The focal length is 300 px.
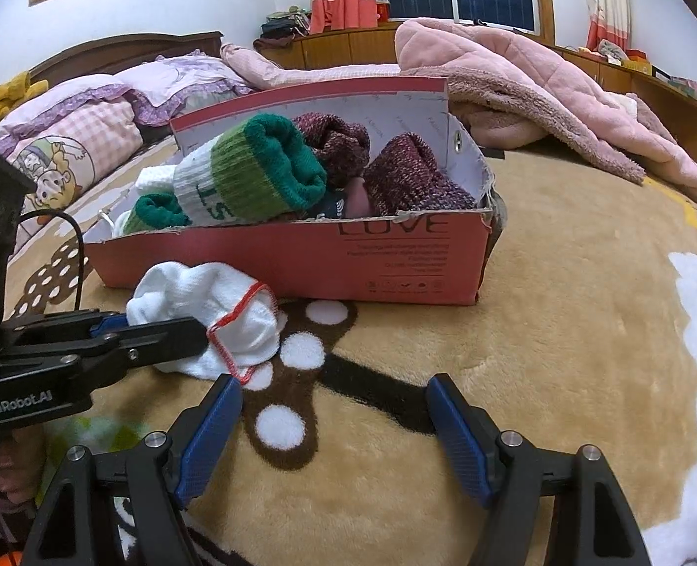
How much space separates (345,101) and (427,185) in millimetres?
141

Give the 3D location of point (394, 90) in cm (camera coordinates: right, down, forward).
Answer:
(3.9, -15.7, 21.0)

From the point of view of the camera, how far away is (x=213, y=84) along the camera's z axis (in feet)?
2.753

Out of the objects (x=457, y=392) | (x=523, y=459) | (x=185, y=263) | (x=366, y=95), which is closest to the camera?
(x=523, y=459)

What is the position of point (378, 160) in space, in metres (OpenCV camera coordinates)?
(0.016, -0.064, 0.151)

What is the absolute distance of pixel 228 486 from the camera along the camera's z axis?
3.54 inches

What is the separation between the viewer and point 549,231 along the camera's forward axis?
177mm

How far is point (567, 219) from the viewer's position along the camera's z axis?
18.6cm

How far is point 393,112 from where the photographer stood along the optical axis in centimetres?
22.5

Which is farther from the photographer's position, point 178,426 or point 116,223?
point 116,223

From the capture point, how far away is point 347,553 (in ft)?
0.230

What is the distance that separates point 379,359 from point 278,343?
47mm

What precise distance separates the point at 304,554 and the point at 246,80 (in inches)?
53.48

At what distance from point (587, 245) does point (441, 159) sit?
14.3 centimetres

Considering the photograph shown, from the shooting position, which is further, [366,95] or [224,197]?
[366,95]

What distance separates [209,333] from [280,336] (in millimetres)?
35

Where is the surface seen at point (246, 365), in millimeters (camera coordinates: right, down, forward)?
(-46, 37, 130)

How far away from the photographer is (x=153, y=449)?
0.062 meters

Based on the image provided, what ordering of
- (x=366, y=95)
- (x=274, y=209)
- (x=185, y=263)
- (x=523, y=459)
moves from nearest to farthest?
(x=523, y=459) → (x=274, y=209) → (x=185, y=263) → (x=366, y=95)

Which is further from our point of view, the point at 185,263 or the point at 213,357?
the point at 185,263

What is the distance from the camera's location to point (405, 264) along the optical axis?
0.130 metres

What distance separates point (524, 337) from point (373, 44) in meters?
2.363

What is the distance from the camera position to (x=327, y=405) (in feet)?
0.373
